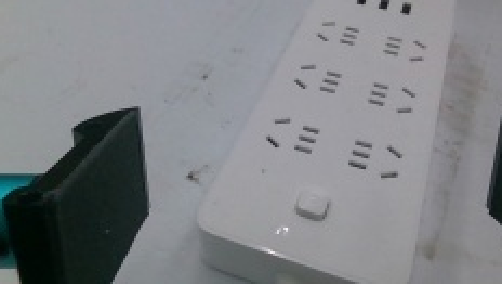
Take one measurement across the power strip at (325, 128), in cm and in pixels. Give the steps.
Physical size ≈ 8.3 cm
Edges: (258, 105), (427, 165)
Size in pixels = √((427 − 258)² + (165 − 105)²) = 179 px
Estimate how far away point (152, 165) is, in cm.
24.0
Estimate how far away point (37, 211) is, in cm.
6.8
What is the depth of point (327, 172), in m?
0.203
